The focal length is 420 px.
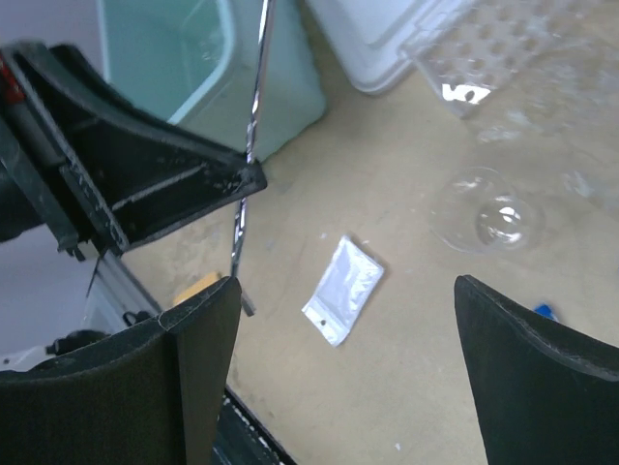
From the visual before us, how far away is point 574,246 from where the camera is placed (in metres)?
0.279

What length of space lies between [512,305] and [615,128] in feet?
0.802

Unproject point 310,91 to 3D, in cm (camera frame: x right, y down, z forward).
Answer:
(0.2, -14.2, 42.8)

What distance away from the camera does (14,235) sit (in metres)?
0.227

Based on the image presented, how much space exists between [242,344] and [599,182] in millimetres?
408

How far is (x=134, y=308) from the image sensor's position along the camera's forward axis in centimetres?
69.9

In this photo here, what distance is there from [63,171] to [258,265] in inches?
12.49

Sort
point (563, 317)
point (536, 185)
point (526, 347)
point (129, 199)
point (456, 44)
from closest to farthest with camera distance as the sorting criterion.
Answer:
point (526, 347)
point (129, 199)
point (563, 317)
point (536, 185)
point (456, 44)

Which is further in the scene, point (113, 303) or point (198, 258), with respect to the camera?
point (113, 303)

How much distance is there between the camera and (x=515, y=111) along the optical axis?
318mm

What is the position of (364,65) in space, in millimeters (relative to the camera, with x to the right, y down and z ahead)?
(54, -164, 413)

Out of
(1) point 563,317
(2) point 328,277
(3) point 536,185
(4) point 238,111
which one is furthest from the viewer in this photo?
(2) point 328,277

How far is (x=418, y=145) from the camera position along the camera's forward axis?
0.376 metres

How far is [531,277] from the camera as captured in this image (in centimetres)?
29.7

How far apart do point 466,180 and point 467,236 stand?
47mm

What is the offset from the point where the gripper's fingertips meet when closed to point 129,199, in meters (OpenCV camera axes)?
(-0.104, -0.034, 0.073)

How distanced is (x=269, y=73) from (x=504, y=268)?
257 mm

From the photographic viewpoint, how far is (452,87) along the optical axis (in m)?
0.357

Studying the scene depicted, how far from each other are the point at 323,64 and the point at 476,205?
0.245 meters

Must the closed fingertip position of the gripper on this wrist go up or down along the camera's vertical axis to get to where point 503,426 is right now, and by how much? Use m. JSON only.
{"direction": "down", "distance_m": 0.030}

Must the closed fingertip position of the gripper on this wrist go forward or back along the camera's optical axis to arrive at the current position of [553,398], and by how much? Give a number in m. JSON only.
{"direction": "back", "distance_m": 0.077}

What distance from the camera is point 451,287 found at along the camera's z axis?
339mm

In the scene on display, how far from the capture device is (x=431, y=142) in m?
0.367

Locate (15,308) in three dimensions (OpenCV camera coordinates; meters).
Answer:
(-0.489, 0.128, 0.746)

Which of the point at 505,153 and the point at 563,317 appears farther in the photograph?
the point at 505,153

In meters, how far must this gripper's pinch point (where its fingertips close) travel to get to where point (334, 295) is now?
0.276

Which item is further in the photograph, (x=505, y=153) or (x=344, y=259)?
(x=344, y=259)
